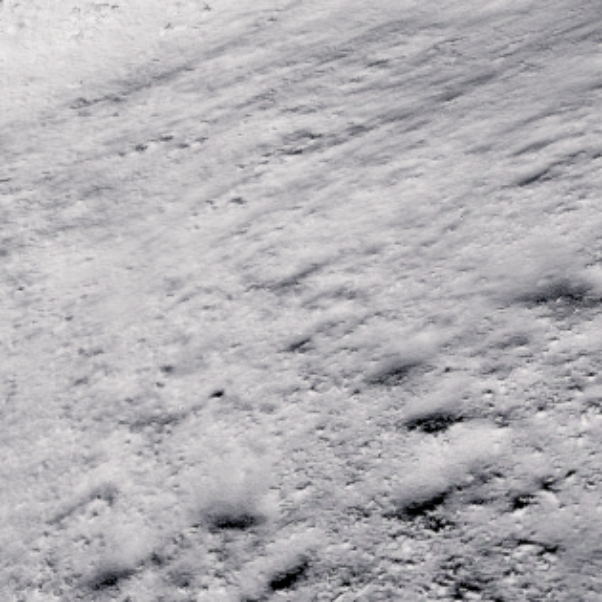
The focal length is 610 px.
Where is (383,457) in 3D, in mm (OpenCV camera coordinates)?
(820, 1571, 5842)

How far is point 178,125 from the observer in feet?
83.4

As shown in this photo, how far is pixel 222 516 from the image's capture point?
21.4 ft

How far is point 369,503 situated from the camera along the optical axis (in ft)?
17.8

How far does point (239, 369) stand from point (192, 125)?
1737 cm

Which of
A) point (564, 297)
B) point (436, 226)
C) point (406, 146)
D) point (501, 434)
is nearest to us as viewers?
point (501, 434)

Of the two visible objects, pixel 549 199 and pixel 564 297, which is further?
pixel 549 199

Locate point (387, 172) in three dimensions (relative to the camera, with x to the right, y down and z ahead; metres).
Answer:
(1.73, -2.42, 12.36)

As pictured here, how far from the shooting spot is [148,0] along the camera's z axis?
1883 inches

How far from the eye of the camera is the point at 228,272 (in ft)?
41.5

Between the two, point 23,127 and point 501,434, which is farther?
point 23,127

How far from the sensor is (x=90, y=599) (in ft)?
21.9

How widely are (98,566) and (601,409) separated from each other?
5873 millimetres

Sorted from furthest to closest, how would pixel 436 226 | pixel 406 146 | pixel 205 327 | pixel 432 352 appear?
pixel 406 146 → pixel 205 327 → pixel 436 226 → pixel 432 352

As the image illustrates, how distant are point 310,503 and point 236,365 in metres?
3.85

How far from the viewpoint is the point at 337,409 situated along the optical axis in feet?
22.8

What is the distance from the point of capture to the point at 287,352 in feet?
29.0

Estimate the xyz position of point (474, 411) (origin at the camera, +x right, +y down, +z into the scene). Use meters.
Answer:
(1.68, 1.08, 5.67)

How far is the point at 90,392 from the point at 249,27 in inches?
1207

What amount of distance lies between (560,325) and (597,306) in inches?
15.4

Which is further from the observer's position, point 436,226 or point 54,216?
point 54,216

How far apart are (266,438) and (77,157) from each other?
78.6 feet

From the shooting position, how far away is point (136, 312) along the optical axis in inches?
540
